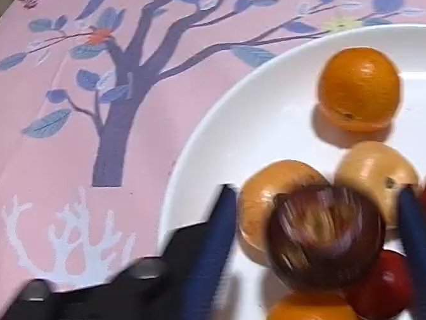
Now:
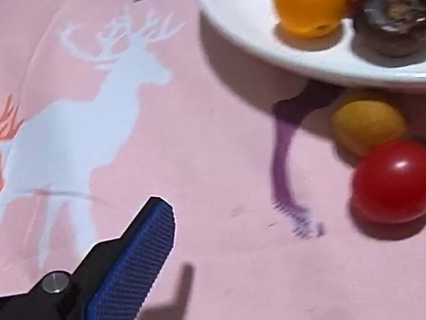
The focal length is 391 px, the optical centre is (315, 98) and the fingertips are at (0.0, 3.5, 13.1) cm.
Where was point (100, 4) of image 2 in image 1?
[54, 167]
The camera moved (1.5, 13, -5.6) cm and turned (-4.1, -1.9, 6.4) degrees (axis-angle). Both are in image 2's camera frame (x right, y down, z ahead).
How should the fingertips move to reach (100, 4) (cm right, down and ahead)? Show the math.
Match in image 1: (54, 167)
Lens distortion: too large to triangulate
Depth ≈ 28.6 cm
Right of the camera ≈ -18.1 cm
Down from the camera ≈ -7.9 cm
Offset = (right, down, depth) - fingertips = (-18.1, -7.9, 28.6) - (0.0, 3.5, 13.1) = (-18.1, -11.4, 15.5) cm
If I closed now, would that point be between the fingertips? no
